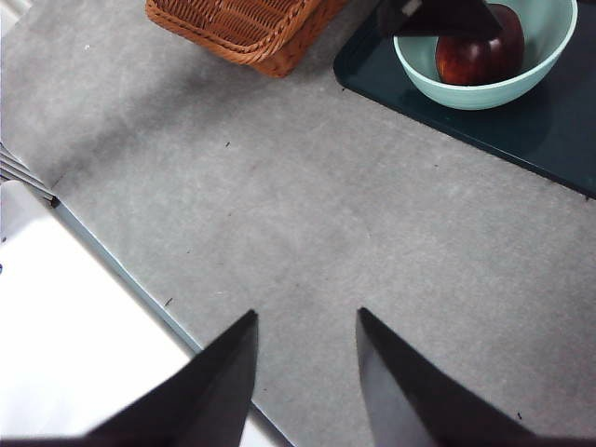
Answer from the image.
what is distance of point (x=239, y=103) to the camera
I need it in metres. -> roughly 0.424 m
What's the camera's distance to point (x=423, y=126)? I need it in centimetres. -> roughly 34.6 cm
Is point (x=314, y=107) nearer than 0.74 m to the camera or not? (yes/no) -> yes
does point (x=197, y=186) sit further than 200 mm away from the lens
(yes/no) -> yes
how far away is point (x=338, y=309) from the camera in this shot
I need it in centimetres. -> roughly 31.1 cm
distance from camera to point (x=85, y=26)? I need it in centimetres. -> roughly 57.3 cm
